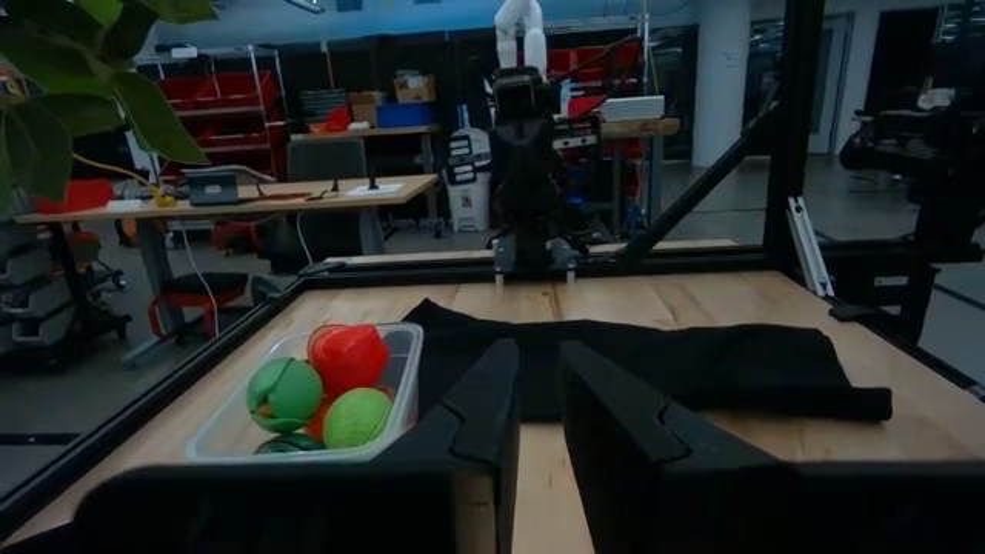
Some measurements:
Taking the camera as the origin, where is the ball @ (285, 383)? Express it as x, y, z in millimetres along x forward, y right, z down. (333, -141, 69)
